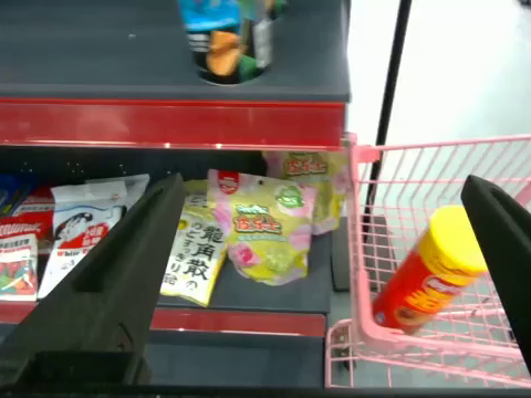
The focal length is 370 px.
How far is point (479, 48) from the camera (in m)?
2.279
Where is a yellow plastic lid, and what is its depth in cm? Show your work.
Location: (451, 228)
Endpoints: (441, 207), (467, 271)
Span in the image = sqrt((467 - 441)**2 + (271 - 207)**2) = 69 px
Actual span ~ 6.5 cm
Distance from the camera = focal length * actual span / span in the image = 370 * 6.5 / 69 = 34.9 cm
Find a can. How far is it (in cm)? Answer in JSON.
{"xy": [444, 264], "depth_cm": 34.1}
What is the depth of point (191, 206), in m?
0.738
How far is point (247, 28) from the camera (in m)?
0.276
